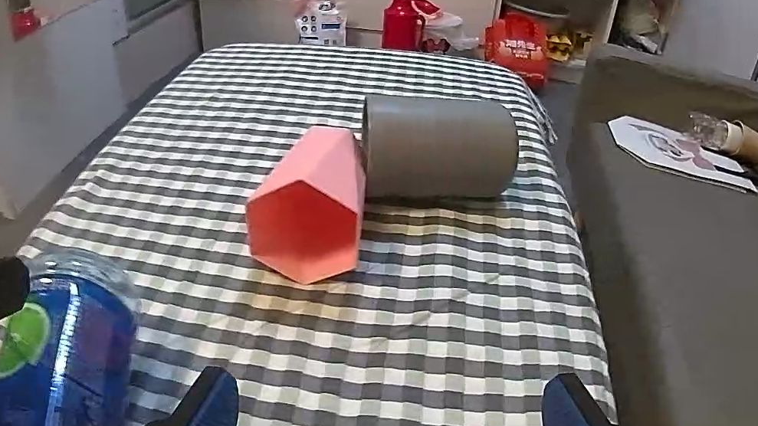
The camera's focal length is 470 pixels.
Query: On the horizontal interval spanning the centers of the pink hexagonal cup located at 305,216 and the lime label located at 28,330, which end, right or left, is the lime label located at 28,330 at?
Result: left
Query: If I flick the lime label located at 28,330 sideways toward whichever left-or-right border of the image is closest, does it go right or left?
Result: left
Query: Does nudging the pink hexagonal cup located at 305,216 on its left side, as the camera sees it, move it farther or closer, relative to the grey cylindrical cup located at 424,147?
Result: closer
